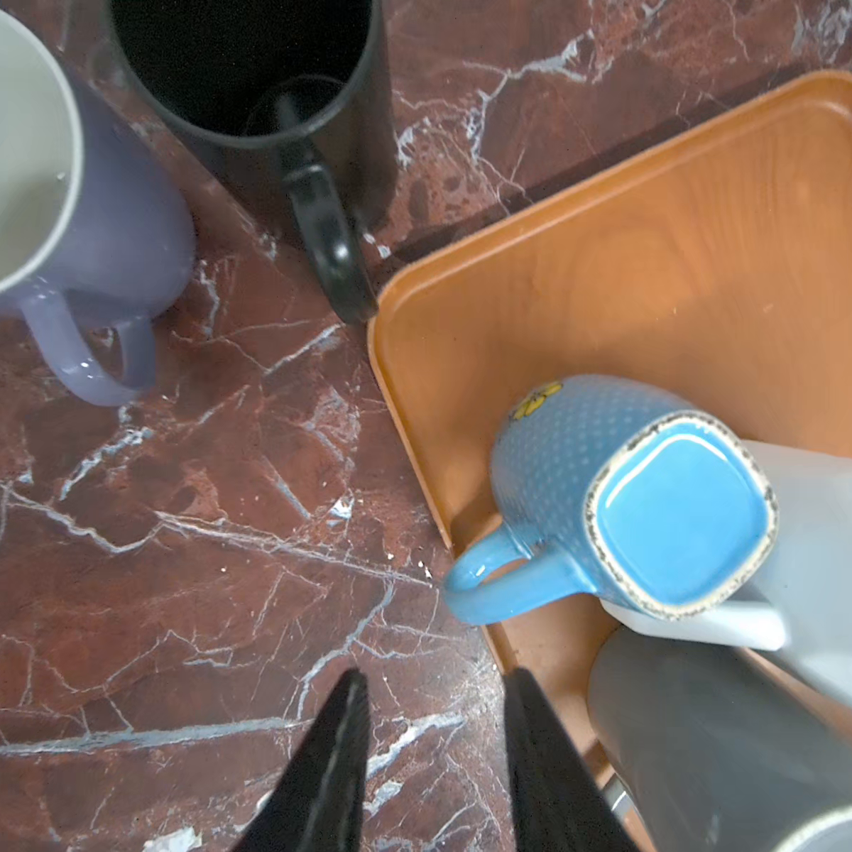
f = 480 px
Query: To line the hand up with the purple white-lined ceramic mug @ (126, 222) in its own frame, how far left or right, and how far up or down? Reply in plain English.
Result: The in-plane displacement from the gripper axis to the purple white-lined ceramic mug @ (126, 222) amounts to 0.108 m to the left and 0.071 m up.
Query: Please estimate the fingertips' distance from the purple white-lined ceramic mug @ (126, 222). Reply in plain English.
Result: The fingertips are 0.179 m from the purple white-lined ceramic mug @ (126, 222).
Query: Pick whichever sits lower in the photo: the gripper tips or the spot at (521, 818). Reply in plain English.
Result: In the photo, the spot at (521, 818) appears lower than the gripper tips.
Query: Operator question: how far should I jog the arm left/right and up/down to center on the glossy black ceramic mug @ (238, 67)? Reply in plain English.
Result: I'd say 0.079 m to the left and 0.123 m up.
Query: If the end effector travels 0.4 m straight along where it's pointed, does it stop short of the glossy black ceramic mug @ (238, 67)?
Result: No.
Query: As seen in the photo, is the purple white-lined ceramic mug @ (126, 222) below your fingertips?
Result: No.
